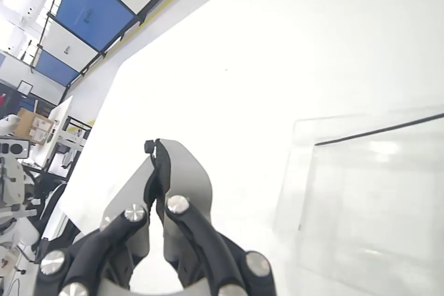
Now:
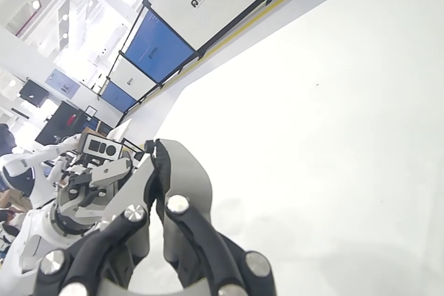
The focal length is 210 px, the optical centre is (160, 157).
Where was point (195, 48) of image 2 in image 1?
[135, 11]
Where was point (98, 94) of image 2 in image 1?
[31, 65]
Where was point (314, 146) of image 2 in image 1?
[225, 129]
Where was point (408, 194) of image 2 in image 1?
[279, 169]
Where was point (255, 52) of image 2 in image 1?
[182, 30]
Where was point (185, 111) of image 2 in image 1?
[123, 90]
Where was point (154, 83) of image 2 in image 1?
[95, 52]
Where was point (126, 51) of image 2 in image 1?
[56, 13]
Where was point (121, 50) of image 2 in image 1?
[50, 11]
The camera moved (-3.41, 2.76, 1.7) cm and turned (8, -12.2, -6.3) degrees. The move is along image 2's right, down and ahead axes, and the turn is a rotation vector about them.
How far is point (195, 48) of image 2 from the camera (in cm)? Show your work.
In image 1: (135, 11)
Lens distortion: small
Without the rotation = (135, 11) rotated by (-8, 12.2, 6.3) degrees = (194, 51)
Parallax in y = 51 - 48 = 3 px, too small to triangulate
Depth: about 316.3 cm
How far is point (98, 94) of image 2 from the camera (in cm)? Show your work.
In image 1: (31, 65)
Lens distortion: small
Without the rotation = (31, 65) rotated by (-8, 12.2, 6.3) degrees = (98, 95)
Parallax in y = 95 - 94 = 1 px, too small to triangulate
Depth: about 575.4 cm
